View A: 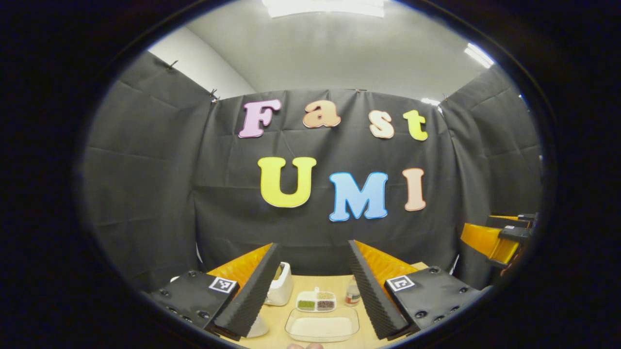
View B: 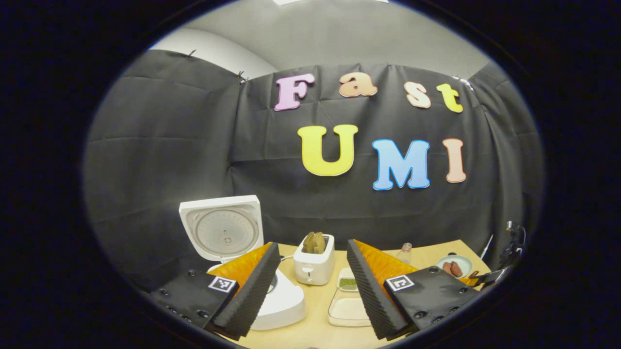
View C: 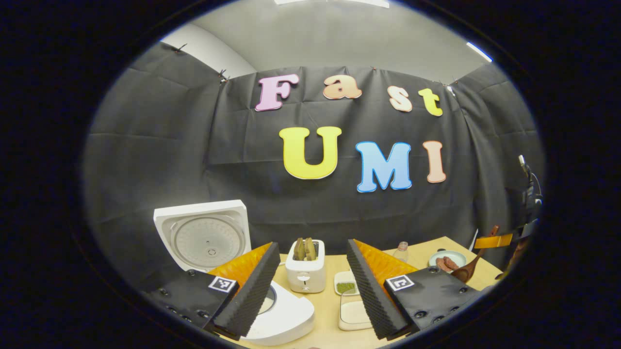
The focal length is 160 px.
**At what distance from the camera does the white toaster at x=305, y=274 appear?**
0.438 metres

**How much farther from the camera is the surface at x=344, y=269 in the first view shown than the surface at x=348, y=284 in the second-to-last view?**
0.373 metres

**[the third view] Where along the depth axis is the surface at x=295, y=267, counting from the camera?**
0.451 metres

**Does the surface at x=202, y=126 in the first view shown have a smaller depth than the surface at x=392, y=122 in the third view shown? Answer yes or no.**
No

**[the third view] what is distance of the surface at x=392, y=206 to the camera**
0.833 metres

